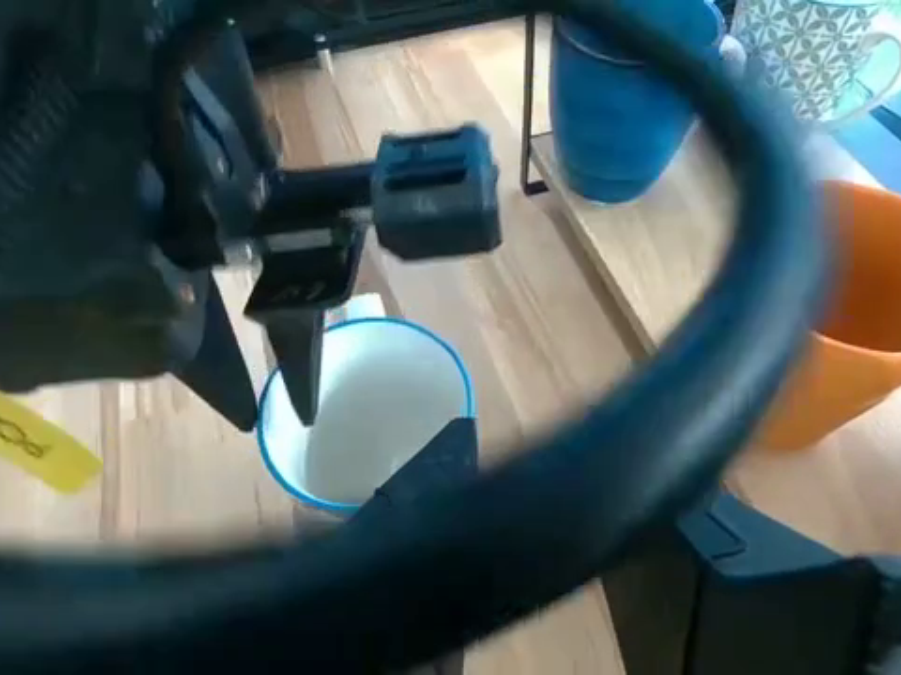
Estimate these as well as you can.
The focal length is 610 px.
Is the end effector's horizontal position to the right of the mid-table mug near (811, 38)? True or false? false
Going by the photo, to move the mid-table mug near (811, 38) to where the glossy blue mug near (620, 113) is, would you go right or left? left
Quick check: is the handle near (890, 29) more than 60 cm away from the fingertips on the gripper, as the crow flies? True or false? false
